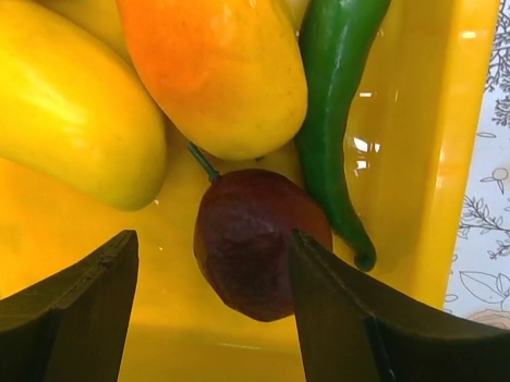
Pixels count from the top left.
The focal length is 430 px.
Input: Which would a vertical shutter slit moving right-to-left across the frame expose first, the dark purple fruit @ (251, 208) or the yellow fruit @ (31, 85)?
Output: The dark purple fruit
Input: Which side of the yellow fruit @ (31, 85), left or right, should a spoon go if it must sit between the yellow fruit @ (31, 85) and the dark purple fruit @ (251, 208) in the picture?
Output: Right
Input: Viewing this photo on a small screen that starts at the top and scrolls down, which of the yellow fruit @ (31, 85) or the dark purple fruit @ (251, 208) comes into view first?
Output: The yellow fruit
